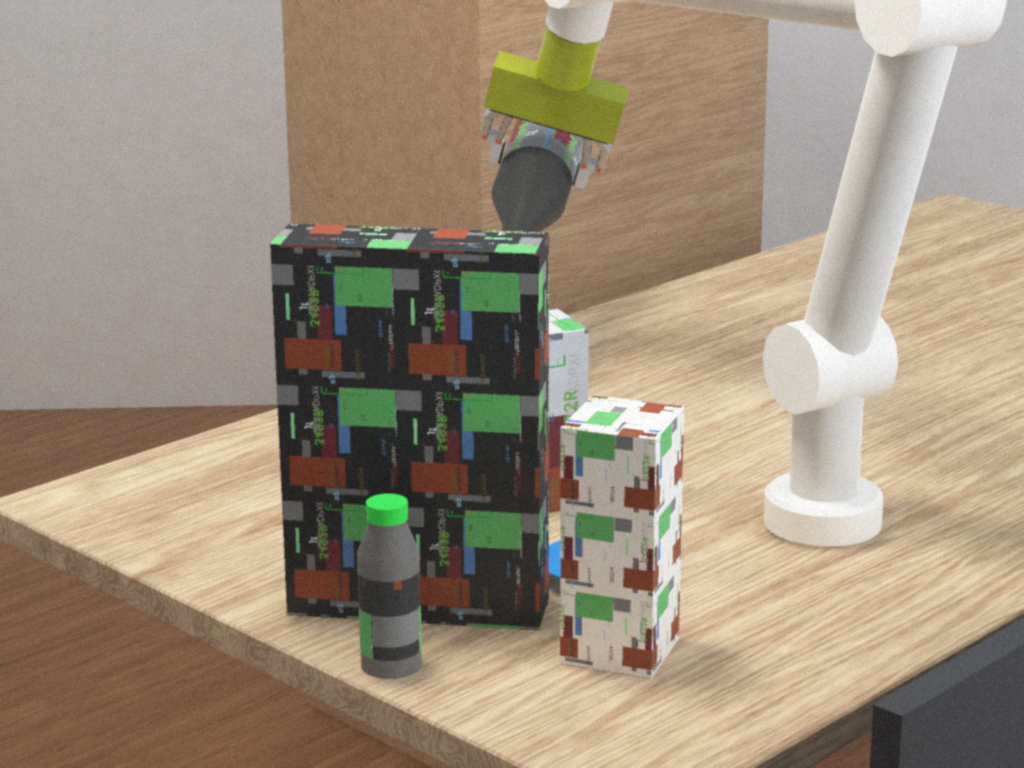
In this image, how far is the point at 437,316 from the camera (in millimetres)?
1620

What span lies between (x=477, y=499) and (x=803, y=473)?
32.8cm

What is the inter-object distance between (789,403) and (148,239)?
292.9 centimetres

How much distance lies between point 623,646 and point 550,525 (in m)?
0.288

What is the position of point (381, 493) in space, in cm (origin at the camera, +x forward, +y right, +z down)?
(167.5, -10.1, 8.5)

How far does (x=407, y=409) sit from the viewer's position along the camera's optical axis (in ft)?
5.408

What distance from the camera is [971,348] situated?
2.335m

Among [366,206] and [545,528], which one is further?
[366,206]

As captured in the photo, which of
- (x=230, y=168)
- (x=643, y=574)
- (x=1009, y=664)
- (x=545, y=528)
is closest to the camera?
(x=1009, y=664)

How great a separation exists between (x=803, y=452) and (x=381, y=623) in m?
0.433

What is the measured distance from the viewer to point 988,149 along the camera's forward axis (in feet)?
14.985

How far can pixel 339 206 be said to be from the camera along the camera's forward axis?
9.975 feet

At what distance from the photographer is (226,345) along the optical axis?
4643 millimetres

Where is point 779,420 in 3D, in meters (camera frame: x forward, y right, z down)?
(2.131, 0.263, 0.036)

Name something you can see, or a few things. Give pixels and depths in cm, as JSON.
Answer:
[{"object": "box", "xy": [620, 535], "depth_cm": 158.7}]

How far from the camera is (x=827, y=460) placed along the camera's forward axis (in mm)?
1832

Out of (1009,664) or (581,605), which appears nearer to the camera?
(1009,664)

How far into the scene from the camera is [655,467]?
156.0 centimetres
